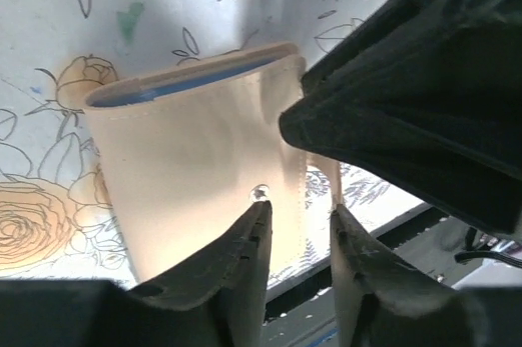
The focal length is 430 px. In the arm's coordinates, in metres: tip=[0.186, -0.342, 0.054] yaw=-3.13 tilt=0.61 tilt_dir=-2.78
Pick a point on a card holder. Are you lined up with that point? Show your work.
Card holder: pixel (197, 156)
Spot straight below the gripper: (261, 168)
Error right in the picture: about -0.023 m
Error up in the picture: about 0.017 m
Picture right, in the arm's axes = (cos(yaw), sin(yaw)) = (cos(-3.13), sin(-3.13)) = (-1.000, -0.012)
Picture up, in the arm's axes = (-sin(yaw), cos(yaw)) = (0.012, -1.000)
Move = error right * picture right + error up * picture up = -0.023 * (-1.000, -0.012) + 0.017 * (0.012, -1.000) = (0.023, -0.017) m
Goal = tip + move = (0.186, -0.342) + (0.023, -0.017) = (0.209, -0.359) m
Length of the move = sqrt(0.023^2 + (-0.017)^2) = 0.029 m
Lined up (within 0.02 m)? 0.029 >= 0.02, so no
